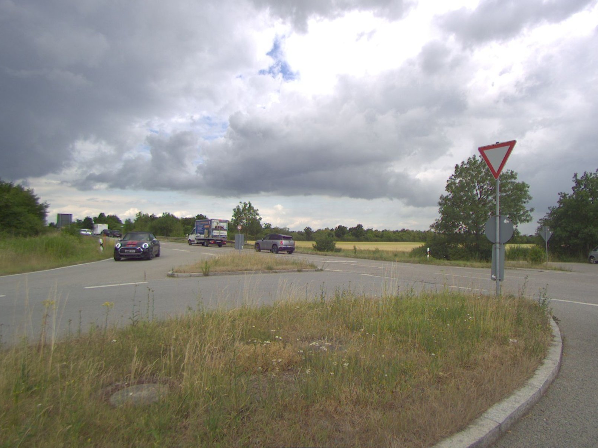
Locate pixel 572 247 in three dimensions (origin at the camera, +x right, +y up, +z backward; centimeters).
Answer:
(2956, -242, -3920)

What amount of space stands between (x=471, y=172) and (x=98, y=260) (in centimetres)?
2647

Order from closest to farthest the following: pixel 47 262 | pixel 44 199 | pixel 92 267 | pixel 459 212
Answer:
pixel 92 267 → pixel 47 262 → pixel 459 212 → pixel 44 199

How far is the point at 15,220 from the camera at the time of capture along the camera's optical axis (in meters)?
31.6

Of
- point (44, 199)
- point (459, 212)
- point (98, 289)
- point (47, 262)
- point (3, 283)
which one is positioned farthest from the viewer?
point (44, 199)

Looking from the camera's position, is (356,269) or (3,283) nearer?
(3,283)

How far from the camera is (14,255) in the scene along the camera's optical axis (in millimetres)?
17346

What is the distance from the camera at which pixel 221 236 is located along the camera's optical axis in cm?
4218

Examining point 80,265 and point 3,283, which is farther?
point 80,265

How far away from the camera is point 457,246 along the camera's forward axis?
101 feet

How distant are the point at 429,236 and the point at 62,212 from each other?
2209 inches

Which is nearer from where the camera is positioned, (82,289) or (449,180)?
(82,289)

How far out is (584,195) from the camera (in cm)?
3631

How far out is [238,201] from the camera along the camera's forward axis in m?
56.8

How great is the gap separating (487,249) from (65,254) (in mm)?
29503

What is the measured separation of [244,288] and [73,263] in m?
10.6

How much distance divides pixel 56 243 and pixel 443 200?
28223 mm

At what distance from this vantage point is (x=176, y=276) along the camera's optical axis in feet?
37.4

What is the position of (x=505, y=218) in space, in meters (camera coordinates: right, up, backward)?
(16.04, 0.36, -28.21)

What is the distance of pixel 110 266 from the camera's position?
1432 cm

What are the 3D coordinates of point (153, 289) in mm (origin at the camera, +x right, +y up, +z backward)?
(-3500, -1523, -8884)

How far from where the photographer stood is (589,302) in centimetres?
823

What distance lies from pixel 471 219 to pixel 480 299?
2337 centimetres
